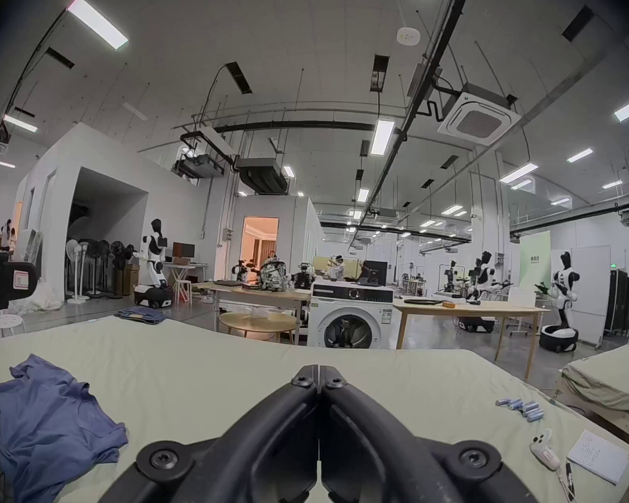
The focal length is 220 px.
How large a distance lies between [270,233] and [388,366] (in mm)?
6349

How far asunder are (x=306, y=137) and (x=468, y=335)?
7198 mm

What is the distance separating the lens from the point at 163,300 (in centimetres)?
320.9

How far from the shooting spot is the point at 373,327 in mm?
1487

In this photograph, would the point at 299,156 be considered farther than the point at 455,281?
Yes

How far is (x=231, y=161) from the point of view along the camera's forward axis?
567.2 centimetres

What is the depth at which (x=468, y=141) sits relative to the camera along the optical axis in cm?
532.1

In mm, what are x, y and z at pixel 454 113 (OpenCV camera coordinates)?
(1959, -2014, 2394)

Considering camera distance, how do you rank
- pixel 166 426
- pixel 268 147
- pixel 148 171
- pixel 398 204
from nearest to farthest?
1. pixel 166 426
2. pixel 148 171
3. pixel 268 147
4. pixel 398 204

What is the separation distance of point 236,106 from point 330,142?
131.66 inches

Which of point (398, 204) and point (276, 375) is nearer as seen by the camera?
point (276, 375)

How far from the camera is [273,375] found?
69.0 cm

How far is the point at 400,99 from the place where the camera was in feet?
14.85

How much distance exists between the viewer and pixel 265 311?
2.08m

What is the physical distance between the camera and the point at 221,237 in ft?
20.54

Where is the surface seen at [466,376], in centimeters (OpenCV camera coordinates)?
(61.1, 48.7, 65.9)

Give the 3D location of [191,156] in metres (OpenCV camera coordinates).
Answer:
(-3.313, -2.637, 5.164)

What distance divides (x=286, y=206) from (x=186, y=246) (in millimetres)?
3139

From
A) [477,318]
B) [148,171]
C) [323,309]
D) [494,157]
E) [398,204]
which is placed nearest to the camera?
[323,309]

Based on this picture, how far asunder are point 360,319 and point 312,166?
8352mm

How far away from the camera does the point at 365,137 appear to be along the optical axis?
6573mm

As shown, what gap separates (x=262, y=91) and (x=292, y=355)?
614.0cm

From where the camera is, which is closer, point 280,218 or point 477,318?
point 477,318
